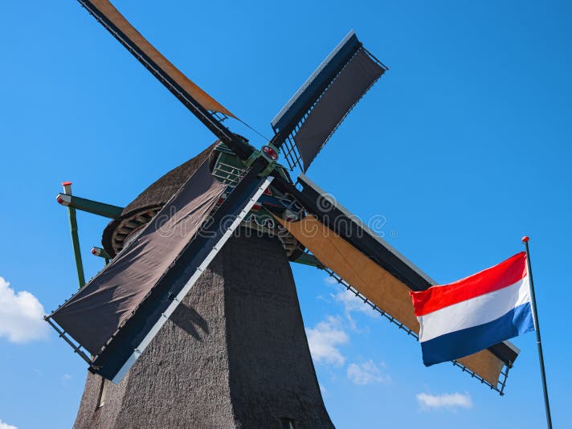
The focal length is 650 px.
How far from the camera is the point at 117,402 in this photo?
10274 mm

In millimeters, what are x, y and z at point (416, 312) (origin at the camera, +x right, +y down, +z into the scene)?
(1931, 1444, 9647)

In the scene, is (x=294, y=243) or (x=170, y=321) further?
(x=294, y=243)

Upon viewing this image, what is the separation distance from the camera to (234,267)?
37.6 feet

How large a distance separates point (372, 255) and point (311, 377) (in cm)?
249

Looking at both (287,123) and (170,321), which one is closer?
(170,321)

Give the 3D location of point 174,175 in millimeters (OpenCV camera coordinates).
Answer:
(-2200, -771, 12828)

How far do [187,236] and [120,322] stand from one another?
1.71 metres

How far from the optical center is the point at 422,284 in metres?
11.7

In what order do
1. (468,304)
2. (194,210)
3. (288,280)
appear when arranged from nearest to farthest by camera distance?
(468,304), (194,210), (288,280)

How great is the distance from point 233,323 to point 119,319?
2172 mm

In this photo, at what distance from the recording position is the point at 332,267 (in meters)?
11.8

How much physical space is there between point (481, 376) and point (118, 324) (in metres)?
6.38

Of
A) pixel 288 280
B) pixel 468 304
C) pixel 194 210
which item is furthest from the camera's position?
pixel 288 280

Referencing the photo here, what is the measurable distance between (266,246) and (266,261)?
33 centimetres

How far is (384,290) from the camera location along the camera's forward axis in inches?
467

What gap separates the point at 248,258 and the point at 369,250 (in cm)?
224

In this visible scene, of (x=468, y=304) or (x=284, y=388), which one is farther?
(x=284, y=388)

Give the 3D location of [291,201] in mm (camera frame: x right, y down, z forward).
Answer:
(97, -246, 12081)

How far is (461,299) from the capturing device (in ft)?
29.0

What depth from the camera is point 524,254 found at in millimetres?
8146

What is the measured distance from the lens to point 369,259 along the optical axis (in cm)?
1203

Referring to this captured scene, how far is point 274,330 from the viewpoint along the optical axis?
11.3 metres
